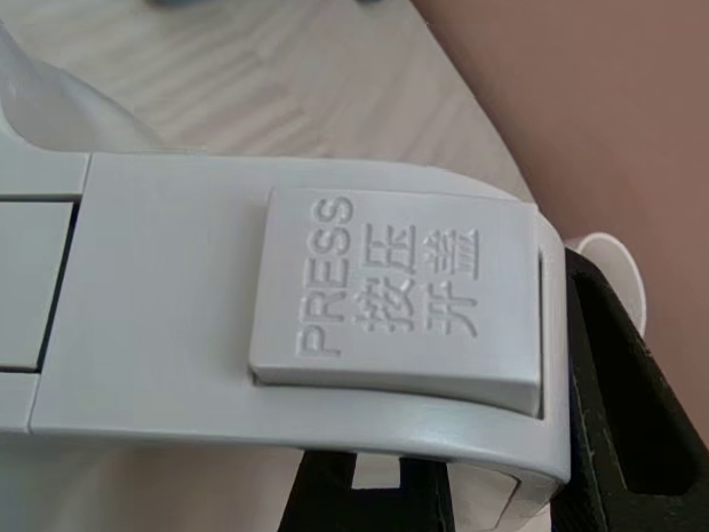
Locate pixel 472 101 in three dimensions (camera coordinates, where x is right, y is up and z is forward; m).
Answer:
(0.085, 0.117, 0.522)

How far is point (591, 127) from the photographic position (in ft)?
1.66

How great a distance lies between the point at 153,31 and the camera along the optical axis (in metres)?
0.39

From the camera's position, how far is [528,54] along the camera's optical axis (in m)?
0.49

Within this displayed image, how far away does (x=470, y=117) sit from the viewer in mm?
517

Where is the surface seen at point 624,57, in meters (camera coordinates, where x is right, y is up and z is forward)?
(0.172, 0.132, 0.456)

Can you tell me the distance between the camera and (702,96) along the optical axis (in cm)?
44.6

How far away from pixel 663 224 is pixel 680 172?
0.05 m

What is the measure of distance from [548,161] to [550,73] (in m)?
0.07

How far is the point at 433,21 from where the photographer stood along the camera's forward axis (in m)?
0.52

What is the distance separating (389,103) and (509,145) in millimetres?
125

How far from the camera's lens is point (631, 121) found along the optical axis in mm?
486

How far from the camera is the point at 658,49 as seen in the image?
441 mm

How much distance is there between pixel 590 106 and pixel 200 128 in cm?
26.5

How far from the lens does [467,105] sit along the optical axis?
517 millimetres

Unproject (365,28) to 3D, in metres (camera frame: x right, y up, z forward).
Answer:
(0.008, 0.151, 0.473)
